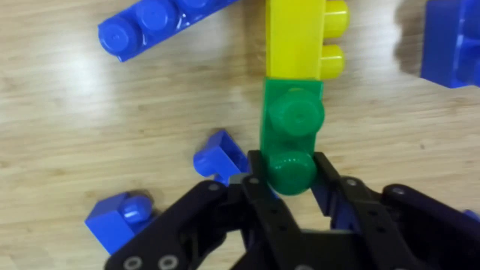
| farther object (the square blue block located at (x=450, y=62) | the green block located at (x=294, y=111)) | the square blue block |
| the green block located at (x=294, y=111) overall length | 64 millimetres |
| the green block located at (x=294, y=111)_width | 31 millimetres |
